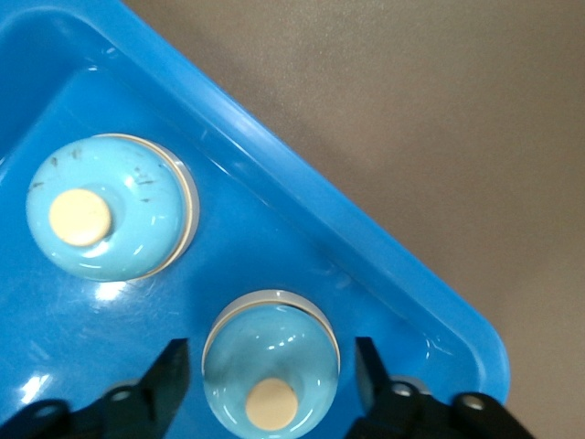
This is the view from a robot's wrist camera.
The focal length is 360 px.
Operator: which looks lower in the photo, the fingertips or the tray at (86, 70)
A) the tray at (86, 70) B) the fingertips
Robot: B
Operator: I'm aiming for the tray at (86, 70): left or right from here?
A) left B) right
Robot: A
